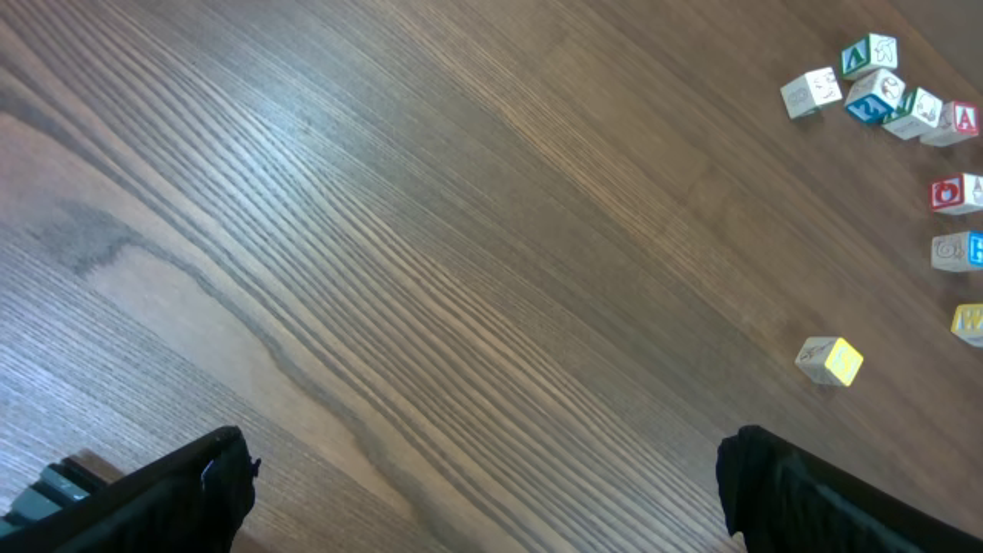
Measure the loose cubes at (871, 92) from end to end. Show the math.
True size ≈ 4.3 cm
Edge pixels: (858, 79), (892, 113)
Size in the image = √((892 − 858)² + (113 − 79)²) = 48 px
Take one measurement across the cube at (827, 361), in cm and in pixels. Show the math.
True size ≈ 4.2 cm
Edge pixels: (817, 383), (839, 339)
Size in the image = √((839 − 817)² + (383 − 339)²) = 49 px
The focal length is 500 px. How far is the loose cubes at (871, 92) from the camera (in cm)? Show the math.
Distance from the camera = focal length × true size ÷ size in the image = 500 × 4.3 ÷ 48 = 44.8 cm
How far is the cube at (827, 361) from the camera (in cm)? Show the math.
Distance from the camera = focal length × true size ÷ size in the image = 500 × 4.2 ÷ 49 = 42.9 cm
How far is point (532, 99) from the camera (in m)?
0.396
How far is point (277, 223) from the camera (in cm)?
33.9
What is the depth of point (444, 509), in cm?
34.2
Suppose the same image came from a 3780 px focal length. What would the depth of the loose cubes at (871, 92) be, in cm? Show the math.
Distance from the camera = focal length × true size ÷ size in the image = 3780 × 4.3 ÷ 48 = 338.6 cm
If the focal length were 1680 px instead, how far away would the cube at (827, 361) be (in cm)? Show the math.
Distance from the camera = focal length × true size ÷ size in the image = 1680 × 4.2 ÷ 49 = 144.0 cm
